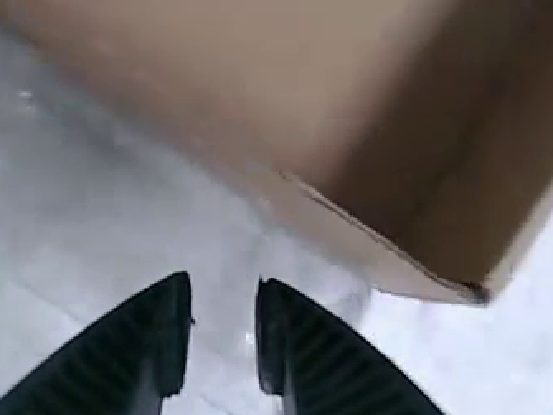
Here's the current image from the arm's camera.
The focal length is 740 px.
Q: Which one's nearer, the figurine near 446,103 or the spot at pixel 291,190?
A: Not in view.
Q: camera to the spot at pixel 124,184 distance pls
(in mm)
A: 185 mm.
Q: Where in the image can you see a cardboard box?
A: 263,42
